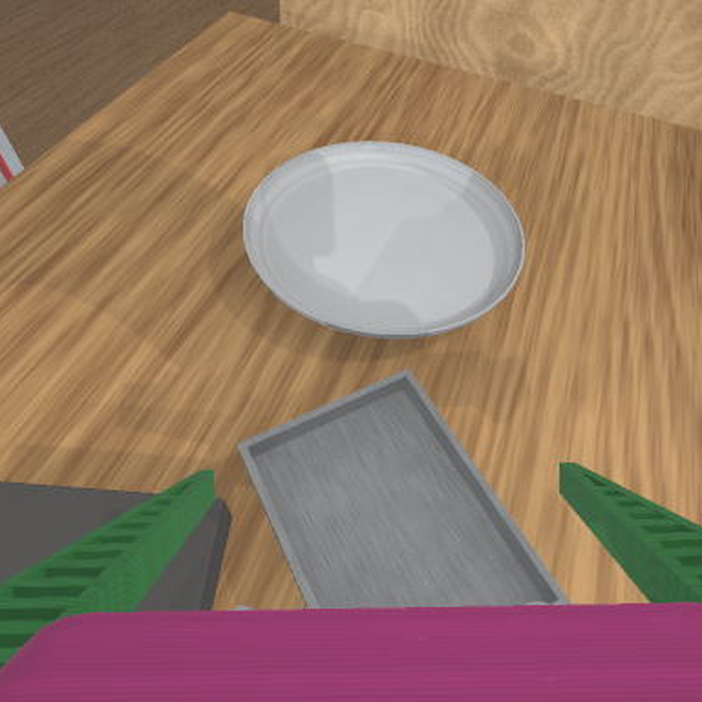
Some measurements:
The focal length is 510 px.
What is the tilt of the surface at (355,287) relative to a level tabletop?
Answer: 0°
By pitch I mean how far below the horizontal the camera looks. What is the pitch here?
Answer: 55°
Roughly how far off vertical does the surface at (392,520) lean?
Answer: 90°
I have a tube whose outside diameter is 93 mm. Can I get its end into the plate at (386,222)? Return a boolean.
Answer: true
